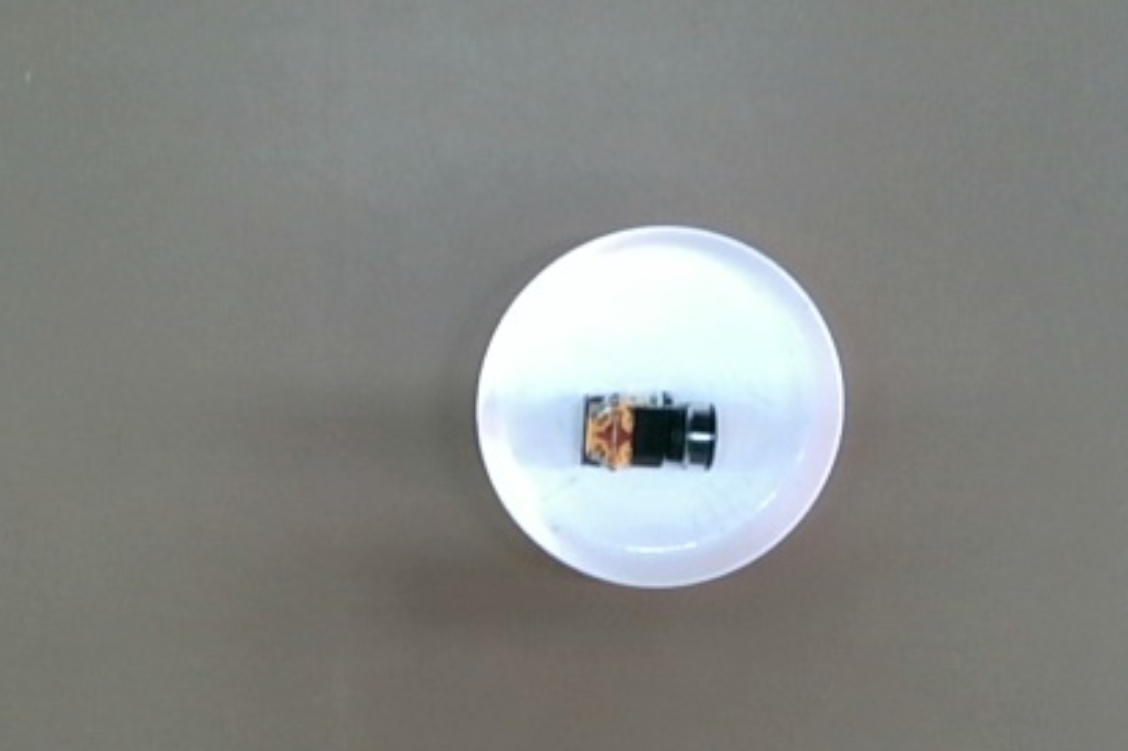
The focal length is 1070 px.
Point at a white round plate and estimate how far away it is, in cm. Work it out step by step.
Location: (686, 314)
Edges: (530, 536), (787, 279)
Size in pixels = √((787 − 530)² + (536 − 279)²) = 363 px
True size ≈ 18.5 cm
Distance from the camera = focal length × true size ÷ size in pixels = 1070 × 18.5 ÷ 363 = 54.5 cm
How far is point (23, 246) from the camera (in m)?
0.547
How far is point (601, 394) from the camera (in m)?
0.553
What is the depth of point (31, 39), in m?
0.529
